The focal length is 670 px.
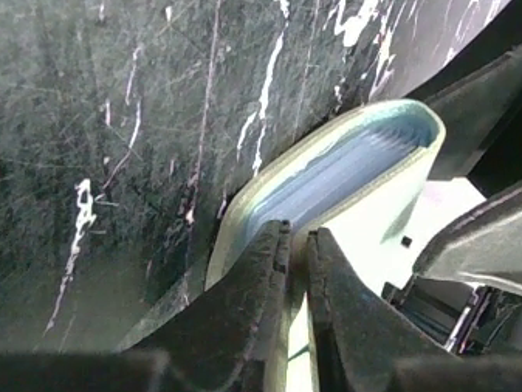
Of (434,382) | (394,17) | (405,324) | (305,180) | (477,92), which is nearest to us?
(434,382)

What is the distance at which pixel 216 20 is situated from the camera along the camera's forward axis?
0.101m

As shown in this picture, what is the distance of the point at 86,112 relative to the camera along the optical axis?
85mm

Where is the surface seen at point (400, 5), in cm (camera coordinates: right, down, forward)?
(3.9, -5.4, 18.4)

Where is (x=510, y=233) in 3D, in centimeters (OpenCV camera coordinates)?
(6.8, 1.0, 18.0)

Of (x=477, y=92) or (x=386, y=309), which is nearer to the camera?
(x=386, y=309)

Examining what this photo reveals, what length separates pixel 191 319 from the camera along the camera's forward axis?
9.1 cm

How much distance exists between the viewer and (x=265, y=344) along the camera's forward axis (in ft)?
0.272

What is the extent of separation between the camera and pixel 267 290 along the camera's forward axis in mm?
101

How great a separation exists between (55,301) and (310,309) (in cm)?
3.8

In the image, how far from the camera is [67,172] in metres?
0.089

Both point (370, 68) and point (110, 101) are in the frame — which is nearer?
point (110, 101)

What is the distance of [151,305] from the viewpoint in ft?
0.449

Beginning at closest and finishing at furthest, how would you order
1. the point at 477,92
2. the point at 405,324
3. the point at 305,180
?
the point at 405,324
the point at 305,180
the point at 477,92

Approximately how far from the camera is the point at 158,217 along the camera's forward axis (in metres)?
0.119

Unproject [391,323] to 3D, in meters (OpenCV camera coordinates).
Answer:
(0.017, 0.017, 0.089)

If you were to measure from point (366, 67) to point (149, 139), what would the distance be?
10.0 centimetres

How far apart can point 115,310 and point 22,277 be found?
0.033m

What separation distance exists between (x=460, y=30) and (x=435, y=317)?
0.355 m

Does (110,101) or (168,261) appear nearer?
(110,101)

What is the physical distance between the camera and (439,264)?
17.8cm

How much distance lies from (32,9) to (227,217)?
0.084 meters

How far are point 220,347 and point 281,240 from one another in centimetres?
5.0
